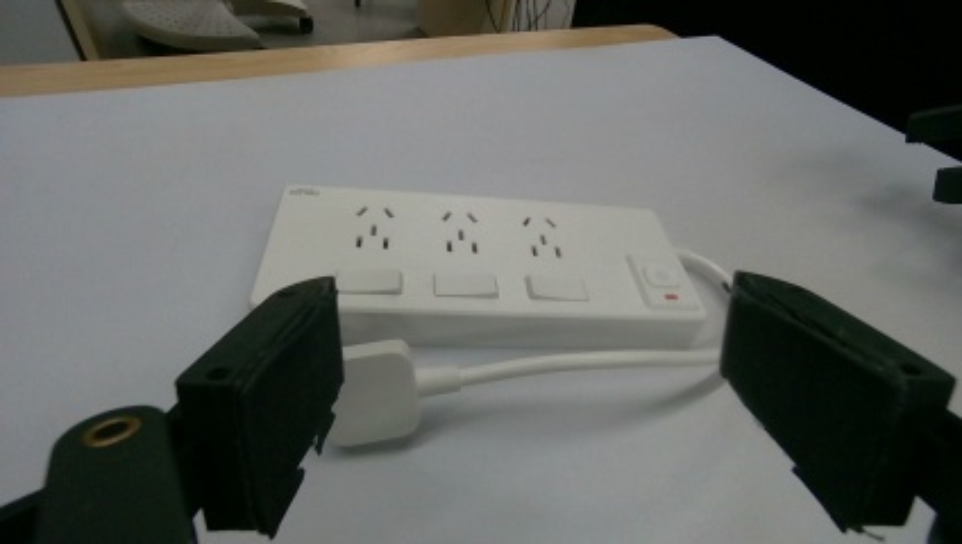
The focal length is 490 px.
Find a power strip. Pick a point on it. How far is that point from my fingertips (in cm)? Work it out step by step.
Where the fingertips would meet: pixel (523, 304), depth ≈ 11.4 cm
Power strip: pixel (466, 270), depth ≈ 23.7 cm
Forward = object depth - fingertip depth = 23.7 - 11.4 = 12.3 cm
Right of the fingertips ≈ -1.7 cm
Down from the fingertips ≈ -0.8 cm
Distance = √(forward² + right² + down²) = √(12.3² + (-1.7)² + (-0.8)²) = 12.4 cm
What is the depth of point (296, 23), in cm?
201.4
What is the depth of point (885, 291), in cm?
31.9
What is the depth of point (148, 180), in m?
0.283
